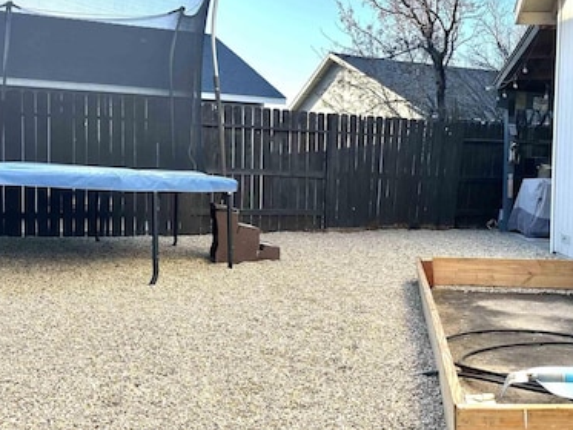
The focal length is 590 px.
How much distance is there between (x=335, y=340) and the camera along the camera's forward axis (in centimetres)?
290

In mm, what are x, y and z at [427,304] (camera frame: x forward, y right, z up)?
(3044, 744, -472)

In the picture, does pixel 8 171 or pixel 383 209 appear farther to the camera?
pixel 383 209

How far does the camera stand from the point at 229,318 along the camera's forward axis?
336cm

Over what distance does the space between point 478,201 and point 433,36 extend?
475 cm

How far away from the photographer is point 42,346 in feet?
9.42

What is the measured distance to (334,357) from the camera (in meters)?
2.63

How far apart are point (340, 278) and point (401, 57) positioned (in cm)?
969

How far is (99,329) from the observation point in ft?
10.4

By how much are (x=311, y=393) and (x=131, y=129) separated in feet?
15.4

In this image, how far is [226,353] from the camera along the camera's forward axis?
2.71 metres

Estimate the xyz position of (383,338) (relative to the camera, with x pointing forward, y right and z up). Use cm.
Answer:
(292, 49, -62)

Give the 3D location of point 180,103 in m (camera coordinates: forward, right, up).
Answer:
(5.92, -1.01, 1.09)

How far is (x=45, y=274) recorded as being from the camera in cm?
472

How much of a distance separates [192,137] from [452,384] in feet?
14.9

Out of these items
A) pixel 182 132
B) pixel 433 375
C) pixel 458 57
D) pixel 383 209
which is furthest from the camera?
pixel 458 57

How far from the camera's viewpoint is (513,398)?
203 cm

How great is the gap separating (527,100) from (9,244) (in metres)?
7.02

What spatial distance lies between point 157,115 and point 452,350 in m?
4.32

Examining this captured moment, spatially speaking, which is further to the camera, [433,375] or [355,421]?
[433,375]

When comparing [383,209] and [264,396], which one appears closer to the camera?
[264,396]

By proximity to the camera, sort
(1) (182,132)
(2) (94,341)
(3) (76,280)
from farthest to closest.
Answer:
(1) (182,132) → (3) (76,280) → (2) (94,341)

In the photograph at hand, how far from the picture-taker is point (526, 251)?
6139 millimetres
